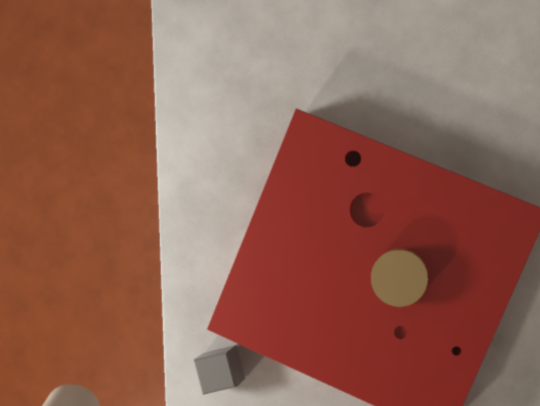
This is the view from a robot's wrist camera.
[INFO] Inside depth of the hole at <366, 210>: 0.006 m
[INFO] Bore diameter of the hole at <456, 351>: 0.007 m
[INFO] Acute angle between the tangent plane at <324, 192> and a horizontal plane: 0 degrees
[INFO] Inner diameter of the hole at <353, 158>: 0.012 m
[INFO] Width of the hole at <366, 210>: 0.025 m
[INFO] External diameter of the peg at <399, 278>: 0.039 m
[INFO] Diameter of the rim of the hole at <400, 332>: 0.009 m
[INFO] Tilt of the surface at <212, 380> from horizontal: 0 degrees
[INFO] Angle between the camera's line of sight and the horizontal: 77 degrees
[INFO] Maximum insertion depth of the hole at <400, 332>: 0.003 m
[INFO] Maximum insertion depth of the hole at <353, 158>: 0.022 m
